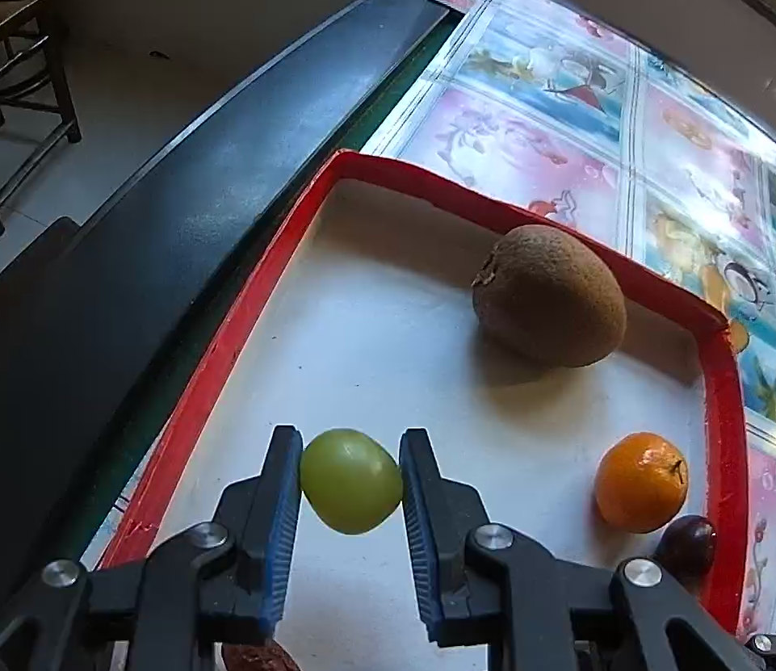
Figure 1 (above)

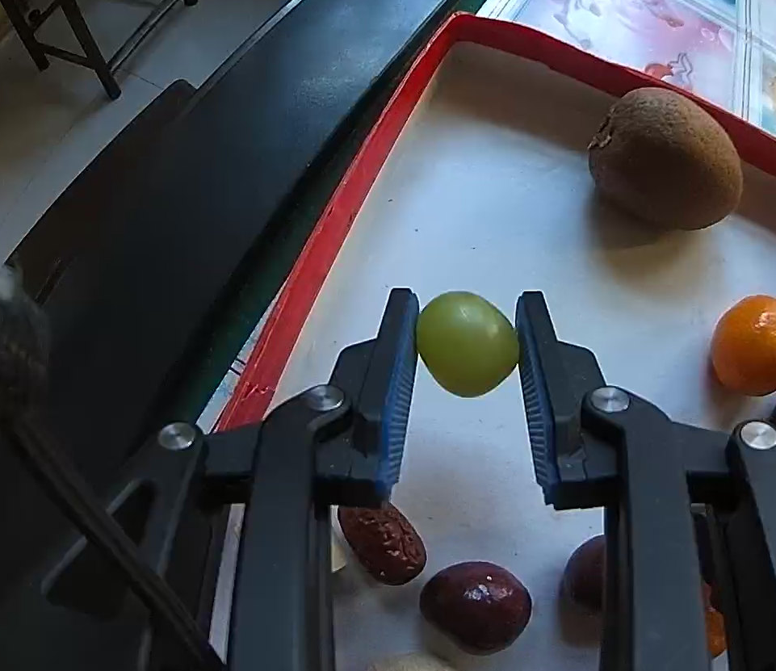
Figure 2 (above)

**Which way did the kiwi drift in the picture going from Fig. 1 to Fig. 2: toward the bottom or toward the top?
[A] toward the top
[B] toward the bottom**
A

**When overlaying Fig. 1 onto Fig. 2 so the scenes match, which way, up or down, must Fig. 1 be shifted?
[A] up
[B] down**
A

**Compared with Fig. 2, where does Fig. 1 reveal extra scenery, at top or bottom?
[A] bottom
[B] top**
B

